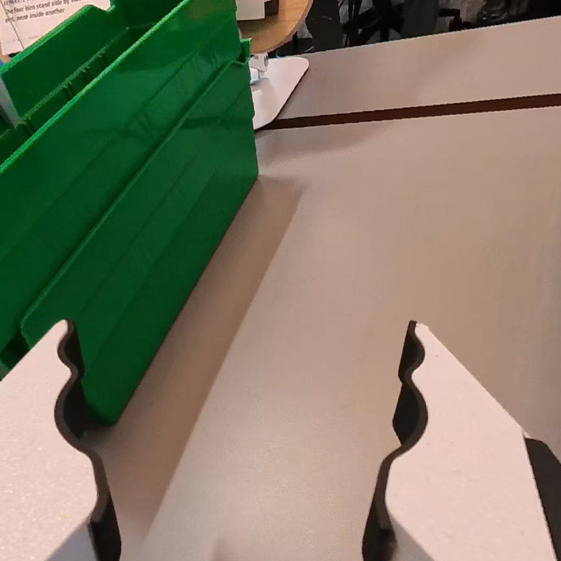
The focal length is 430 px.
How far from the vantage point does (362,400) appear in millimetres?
232

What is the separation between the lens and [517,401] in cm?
21.9

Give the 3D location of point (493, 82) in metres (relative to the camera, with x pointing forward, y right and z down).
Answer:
(0.449, 0.188, -0.170)

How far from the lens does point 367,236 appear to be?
329 mm

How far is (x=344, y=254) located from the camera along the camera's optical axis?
320 millimetres

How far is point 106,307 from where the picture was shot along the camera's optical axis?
0.744ft

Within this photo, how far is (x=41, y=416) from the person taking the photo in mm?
81

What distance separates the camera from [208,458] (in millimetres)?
220

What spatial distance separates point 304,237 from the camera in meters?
0.34

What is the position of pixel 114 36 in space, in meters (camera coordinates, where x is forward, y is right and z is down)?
(0.353, -0.127, -0.178)

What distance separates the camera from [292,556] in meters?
0.18

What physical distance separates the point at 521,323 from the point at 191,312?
0.20 meters

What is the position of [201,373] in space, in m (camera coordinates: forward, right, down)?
(0.264, -0.050, 0.060)
